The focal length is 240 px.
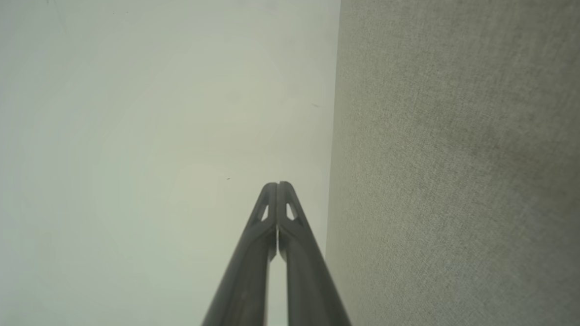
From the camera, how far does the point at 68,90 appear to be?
372 millimetres

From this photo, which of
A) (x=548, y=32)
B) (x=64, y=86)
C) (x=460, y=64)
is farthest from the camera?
(x=64, y=86)

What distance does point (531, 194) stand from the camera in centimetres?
11.1

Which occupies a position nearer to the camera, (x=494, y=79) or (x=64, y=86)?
(x=494, y=79)

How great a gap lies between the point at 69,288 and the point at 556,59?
0.766 m

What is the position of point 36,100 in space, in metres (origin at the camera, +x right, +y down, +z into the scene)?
(-0.410, -0.103, 0.378)

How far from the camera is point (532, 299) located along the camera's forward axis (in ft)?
0.357

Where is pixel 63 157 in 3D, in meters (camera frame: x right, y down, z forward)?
(-0.392, -0.010, 0.404)

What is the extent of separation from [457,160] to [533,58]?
0.064 m

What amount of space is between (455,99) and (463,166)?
1.67 inches

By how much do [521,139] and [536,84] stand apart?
0.025m

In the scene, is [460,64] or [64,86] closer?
[460,64]

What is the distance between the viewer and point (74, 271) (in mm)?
463

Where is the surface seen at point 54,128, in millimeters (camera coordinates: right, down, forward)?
(-390, -58, 389)

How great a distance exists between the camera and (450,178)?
0.159 m

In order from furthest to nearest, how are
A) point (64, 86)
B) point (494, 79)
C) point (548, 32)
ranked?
point (64, 86)
point (494, 79)
point (548, 32)

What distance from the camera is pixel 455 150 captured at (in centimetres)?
15.4

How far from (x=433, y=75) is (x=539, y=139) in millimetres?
81

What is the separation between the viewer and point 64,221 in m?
0.436

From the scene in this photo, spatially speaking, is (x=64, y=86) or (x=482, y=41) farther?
(x=64, y=86)

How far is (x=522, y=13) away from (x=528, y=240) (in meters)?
0.108

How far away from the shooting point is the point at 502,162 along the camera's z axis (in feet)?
0.409

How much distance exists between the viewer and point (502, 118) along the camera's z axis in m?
0.124
